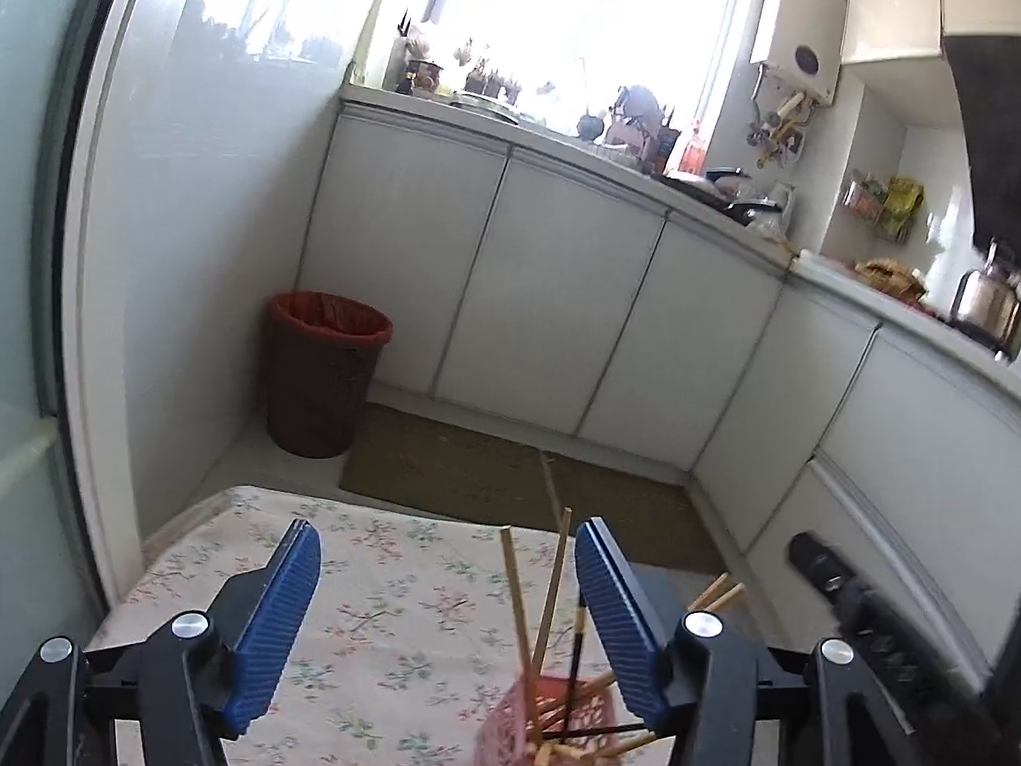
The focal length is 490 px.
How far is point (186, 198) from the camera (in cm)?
50.1
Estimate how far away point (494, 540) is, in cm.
55.1
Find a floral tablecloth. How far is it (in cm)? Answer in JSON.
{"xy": [372, 602], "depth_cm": 43.9}
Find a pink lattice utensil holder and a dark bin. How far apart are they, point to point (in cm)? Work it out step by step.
Pink lattice utensil holder: at (517, 754), depth ≈ 25.4 cm
Dark bin: at (325, 371), depth ≈ 92.5 cm
Difference in the image plane ≈ 40.7 cm
Depth difference = 92.5 - 25.4 = 67.1 cm
Distance = √(difference in the image plane² + depth difference²) = √(40.7² + 67.1²) = 78.5 cm
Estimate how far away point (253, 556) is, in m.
0.441
